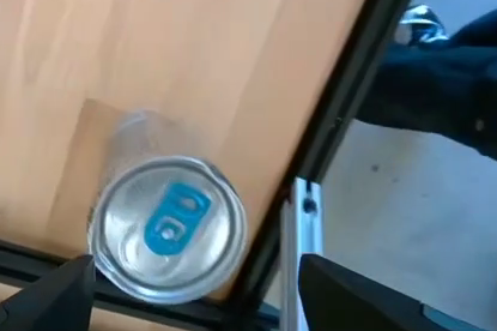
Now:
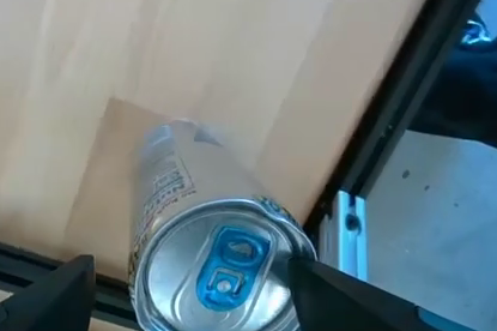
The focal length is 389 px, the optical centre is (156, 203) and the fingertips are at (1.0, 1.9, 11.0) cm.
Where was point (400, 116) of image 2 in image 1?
[347, 108]
